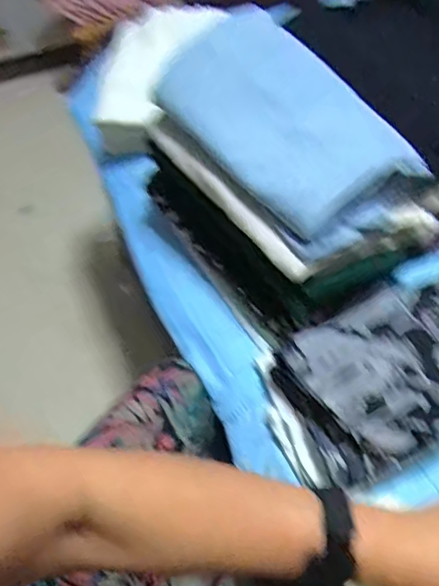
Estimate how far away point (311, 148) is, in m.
0.536
